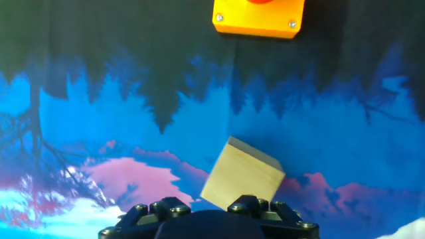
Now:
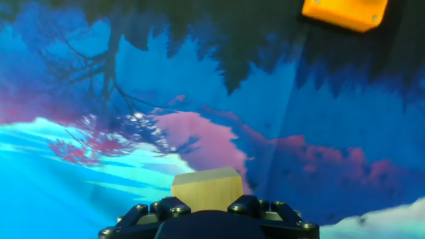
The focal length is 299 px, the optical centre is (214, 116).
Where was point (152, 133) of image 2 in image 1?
[88, 187]
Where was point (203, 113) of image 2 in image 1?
[137, 157]
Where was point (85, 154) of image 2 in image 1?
[29, 217]
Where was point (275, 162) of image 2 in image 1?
hidden
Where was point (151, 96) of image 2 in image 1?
[80, 147]
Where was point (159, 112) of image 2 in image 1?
[91, 163]
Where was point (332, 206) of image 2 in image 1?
out of view
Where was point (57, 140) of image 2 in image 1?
[1, 207]
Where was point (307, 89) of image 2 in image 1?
[247, 112]
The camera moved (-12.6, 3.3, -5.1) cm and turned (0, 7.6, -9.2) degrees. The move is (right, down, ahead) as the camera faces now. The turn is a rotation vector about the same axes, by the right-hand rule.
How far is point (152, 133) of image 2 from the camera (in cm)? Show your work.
Match in image 1: (88, 187)
Lens distortion: small
Without the rotation = (88, 187) rotated by (0, -7.6, 9.2) degrees = (28, 166)
Parallax in x = 28 - 152 = -124 px
Pixels from centre = 28 - 214 = -186 px
Depth = (focal length · move right - pixels from centre · move ahead) / parallax = (299 · (-12.6) - (-186) · (-5.1)) / (-124) = (-3767.4 - 948.6) / (-124) = -4716 / (-124) = 38.0 cm
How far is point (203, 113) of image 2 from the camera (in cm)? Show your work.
Match in image 1: (137, 157)
Lens distortion: small
Without the rotation = (137, 157) rotated by (0, -7.6, 9.2) degrees = (87, 142)
Parallax in x = 87 - 203 = -116 px
Pixels from centre = 87 - 214 = -127 px
Depth = (focal length · move right - pixels from centre · move ahead) / parallax = (299 · (-12.6) - (-127) · (-5.1)) / (-116) = (-3767.4 - 647.7) / (-116) = -4415.1 / (-116) = 38.1 cm
